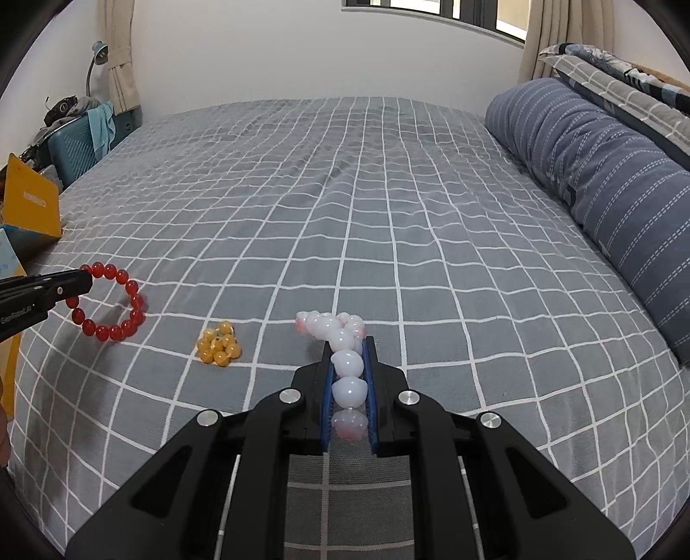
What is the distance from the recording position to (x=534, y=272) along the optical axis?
244 mm

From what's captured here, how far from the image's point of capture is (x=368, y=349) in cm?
10.8

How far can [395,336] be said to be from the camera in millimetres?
181

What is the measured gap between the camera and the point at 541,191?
0.462m

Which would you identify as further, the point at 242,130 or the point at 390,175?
the point at 242,130

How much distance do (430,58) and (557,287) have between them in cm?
91.6

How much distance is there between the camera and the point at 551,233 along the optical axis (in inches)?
12.64

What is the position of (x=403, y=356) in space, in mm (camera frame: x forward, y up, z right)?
(169, -50, 34)

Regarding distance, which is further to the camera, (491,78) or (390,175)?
(491,78)

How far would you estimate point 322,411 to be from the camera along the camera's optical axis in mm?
69

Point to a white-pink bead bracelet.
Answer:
[345, 366]

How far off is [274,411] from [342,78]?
40.49 inches

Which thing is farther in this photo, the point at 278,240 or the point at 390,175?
the point at 390,175

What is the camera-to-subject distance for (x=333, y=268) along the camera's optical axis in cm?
23.3

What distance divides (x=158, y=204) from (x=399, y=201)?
38.5cm

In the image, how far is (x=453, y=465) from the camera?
4.5 centimetres

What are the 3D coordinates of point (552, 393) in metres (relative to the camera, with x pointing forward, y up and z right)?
(0.140, -0.082, 0.146)

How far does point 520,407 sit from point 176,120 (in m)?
1.232
